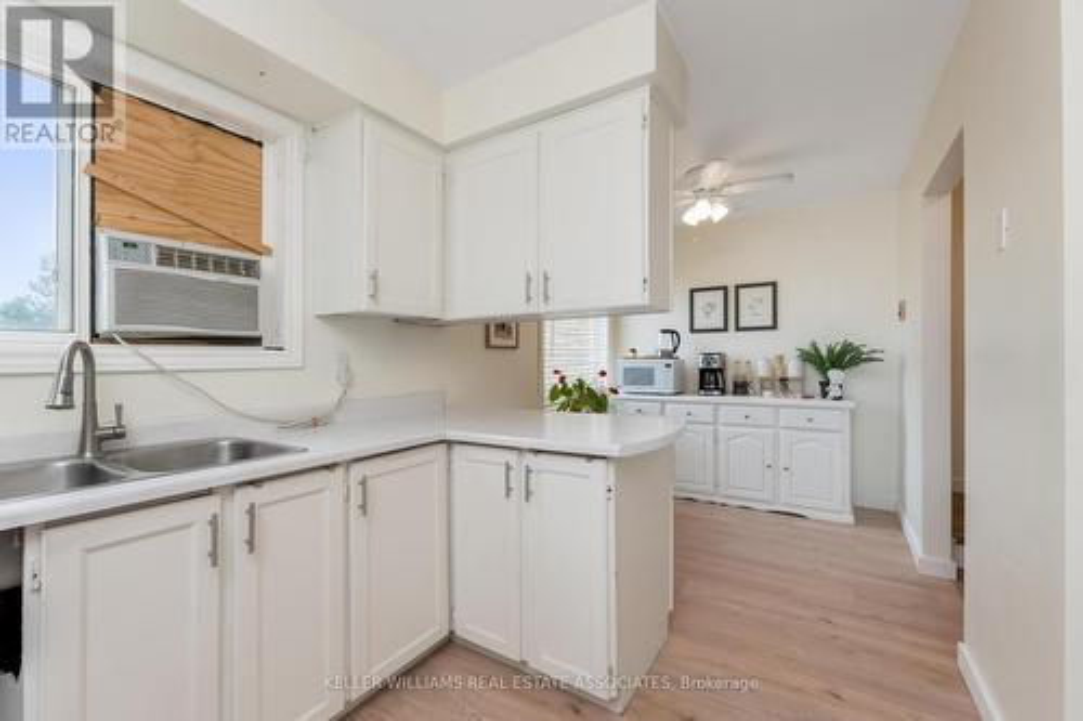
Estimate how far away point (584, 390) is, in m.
2.695
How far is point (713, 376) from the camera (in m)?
4.203
